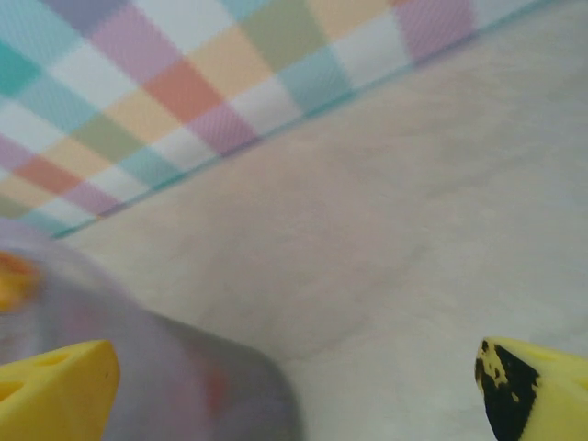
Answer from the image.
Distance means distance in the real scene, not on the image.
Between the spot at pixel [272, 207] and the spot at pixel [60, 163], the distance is 17 in.
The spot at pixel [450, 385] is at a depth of 12 in.
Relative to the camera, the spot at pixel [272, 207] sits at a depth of 20 in.
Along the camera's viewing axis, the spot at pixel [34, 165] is 26 in out.
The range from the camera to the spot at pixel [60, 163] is 26 in.
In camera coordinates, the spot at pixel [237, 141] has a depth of 25 in.
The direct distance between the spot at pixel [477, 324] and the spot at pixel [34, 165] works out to 29 in.
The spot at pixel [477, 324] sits 13 in from the camera.
